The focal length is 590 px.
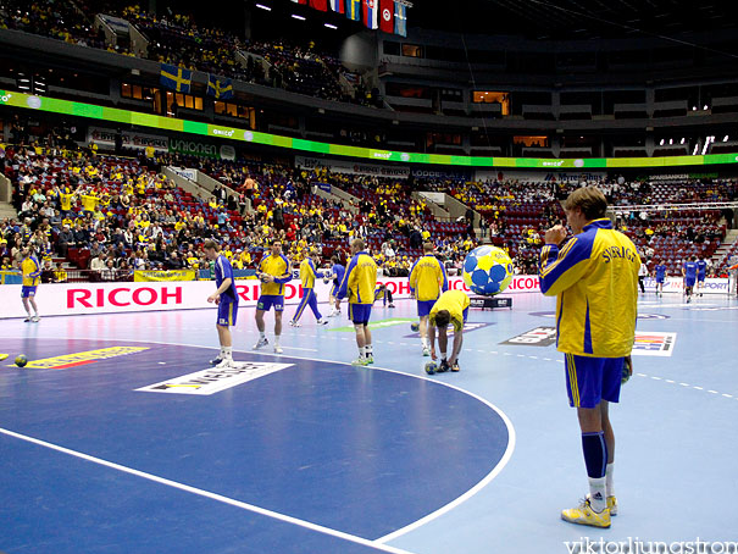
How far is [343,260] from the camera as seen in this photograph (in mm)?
24577

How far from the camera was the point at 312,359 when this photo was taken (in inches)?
408

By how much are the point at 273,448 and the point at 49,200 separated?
2201 cm

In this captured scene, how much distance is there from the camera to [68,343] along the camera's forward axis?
40.3 feet

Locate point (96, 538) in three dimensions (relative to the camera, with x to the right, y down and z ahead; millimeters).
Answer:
(-1597, 1536, 3460)

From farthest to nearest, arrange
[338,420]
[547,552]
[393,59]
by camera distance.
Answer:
1. [393,59]
2. [338,420]
3. [547,552]

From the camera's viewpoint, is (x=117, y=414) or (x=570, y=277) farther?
(x=117, y=414)

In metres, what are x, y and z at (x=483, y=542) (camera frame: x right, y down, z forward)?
(0.66, 1.52, 3.41)

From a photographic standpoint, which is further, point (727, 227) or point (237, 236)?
point (727, 227)

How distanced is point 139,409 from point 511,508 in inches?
175

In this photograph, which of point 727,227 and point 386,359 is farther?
point 727,227

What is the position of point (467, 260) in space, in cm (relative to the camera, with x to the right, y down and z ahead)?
(311, -52, 1878)

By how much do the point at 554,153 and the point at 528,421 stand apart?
52529 mm

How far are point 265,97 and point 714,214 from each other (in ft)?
109

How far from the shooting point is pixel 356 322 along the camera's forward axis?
9.58 m

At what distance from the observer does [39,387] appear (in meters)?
7.87

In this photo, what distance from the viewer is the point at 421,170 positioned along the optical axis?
2078 inches

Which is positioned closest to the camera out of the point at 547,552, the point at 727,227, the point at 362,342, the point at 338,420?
the point at 547,552

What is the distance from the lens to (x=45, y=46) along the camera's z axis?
97.6 ft

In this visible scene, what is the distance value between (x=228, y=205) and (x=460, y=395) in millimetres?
25886

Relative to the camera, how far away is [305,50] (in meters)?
50.7

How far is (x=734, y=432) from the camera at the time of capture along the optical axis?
5660 millimetres

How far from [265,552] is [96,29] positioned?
38.7 m
